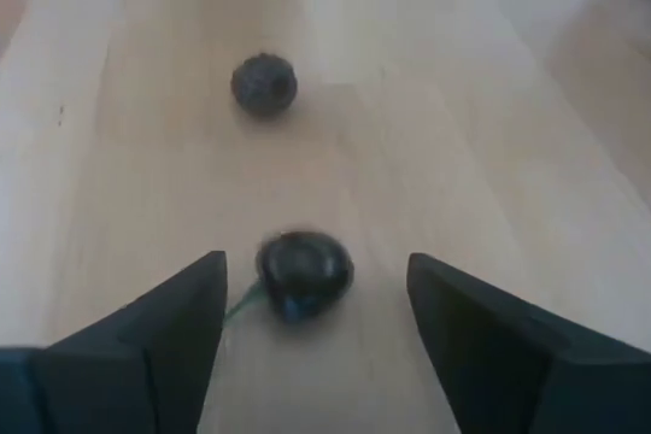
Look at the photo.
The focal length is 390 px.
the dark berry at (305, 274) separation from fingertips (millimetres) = 17
